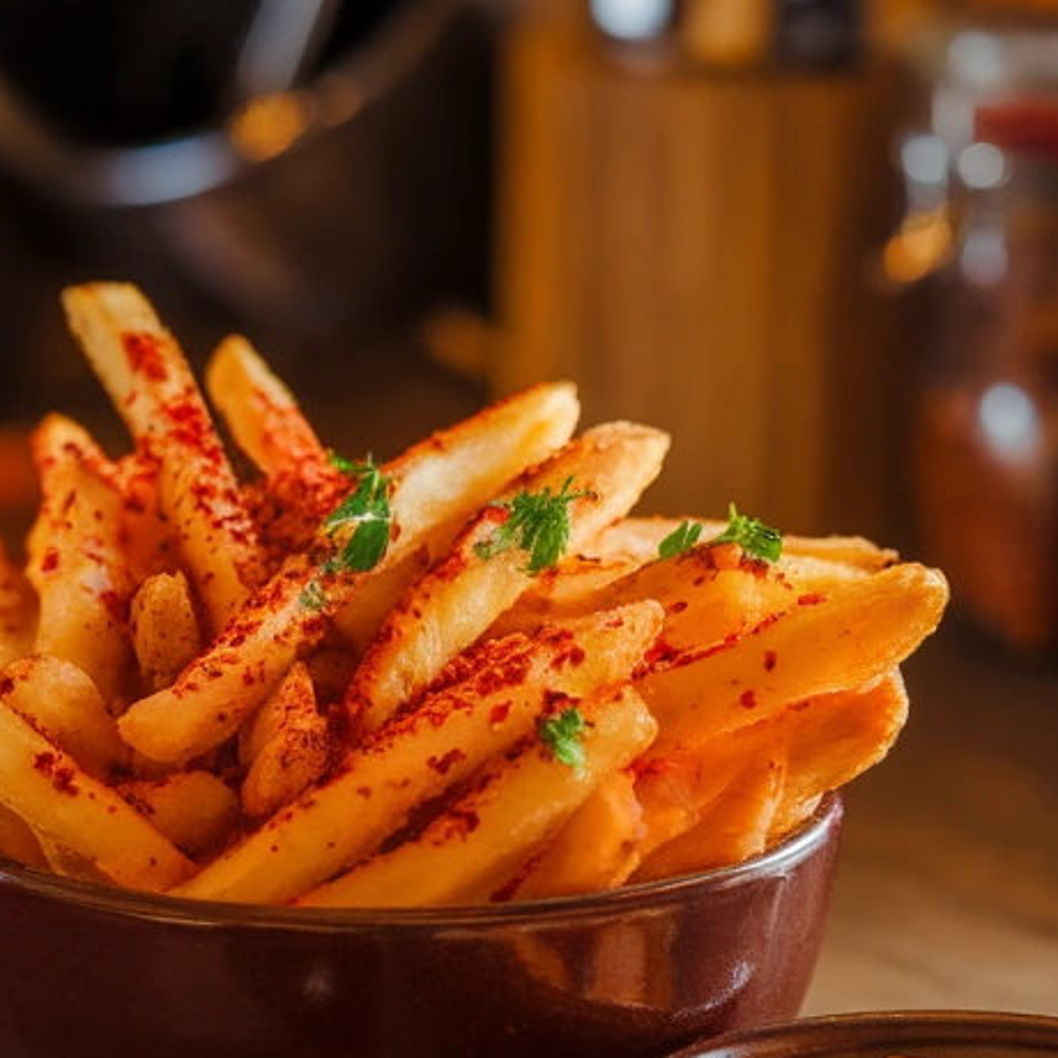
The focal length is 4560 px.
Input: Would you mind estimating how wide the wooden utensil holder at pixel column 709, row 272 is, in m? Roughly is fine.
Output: 0.11 m
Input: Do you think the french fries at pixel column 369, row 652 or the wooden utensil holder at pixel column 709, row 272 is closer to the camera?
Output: the french fries
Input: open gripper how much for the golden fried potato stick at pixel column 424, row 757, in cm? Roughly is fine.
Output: 1 cm
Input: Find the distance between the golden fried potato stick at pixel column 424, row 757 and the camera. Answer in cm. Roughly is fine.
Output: 55 cm
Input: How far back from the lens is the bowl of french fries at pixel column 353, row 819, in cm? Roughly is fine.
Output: 55 cm
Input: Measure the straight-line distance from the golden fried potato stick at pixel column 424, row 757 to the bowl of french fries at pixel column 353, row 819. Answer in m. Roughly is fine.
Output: 0.01 m
